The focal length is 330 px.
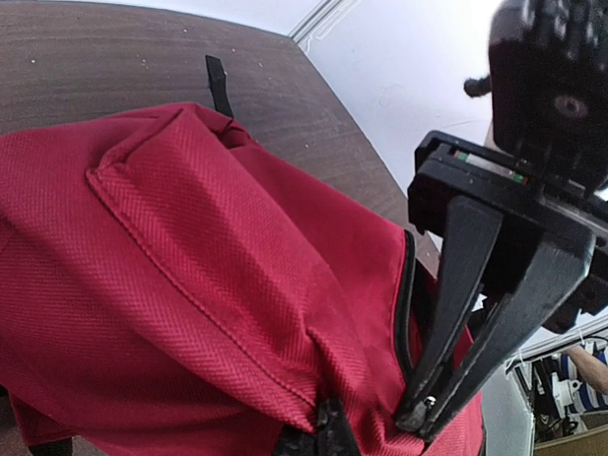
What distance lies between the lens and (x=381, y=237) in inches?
8.58

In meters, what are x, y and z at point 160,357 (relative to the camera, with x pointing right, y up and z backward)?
(-0.044, -0.038, -0.088)

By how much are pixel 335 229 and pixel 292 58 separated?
57.2 cm

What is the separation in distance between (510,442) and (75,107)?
0.980 metres

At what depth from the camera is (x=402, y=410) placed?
0.092 metres

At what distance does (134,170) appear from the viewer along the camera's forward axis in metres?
0.085

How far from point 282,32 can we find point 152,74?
0.486 metres

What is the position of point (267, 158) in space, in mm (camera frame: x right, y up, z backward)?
(-30, 57, -266)

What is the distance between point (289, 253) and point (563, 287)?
3.45 inches

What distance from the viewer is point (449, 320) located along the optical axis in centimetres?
9.5

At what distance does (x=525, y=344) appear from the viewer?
68.4 centimetres

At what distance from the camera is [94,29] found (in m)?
0.313

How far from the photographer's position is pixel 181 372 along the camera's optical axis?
0.091 meters

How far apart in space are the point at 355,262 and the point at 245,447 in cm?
13.7

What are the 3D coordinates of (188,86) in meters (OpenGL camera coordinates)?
(-0.150, 0.185, -0.388)

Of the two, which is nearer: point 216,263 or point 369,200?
point 216,263

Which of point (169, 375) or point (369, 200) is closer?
point (169, 375)

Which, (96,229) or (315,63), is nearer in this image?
(96,229)

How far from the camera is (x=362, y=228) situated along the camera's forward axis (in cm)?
22.3

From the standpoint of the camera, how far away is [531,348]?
2.205 ft

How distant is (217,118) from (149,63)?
0.174m

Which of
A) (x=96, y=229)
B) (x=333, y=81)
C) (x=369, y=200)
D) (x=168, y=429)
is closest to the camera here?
(x=96, y=229)

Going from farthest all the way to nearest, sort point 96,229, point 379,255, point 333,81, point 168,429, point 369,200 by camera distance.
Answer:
point 333,81 > point 369,200 > point 379,255 > point 168,429 > point 96,229
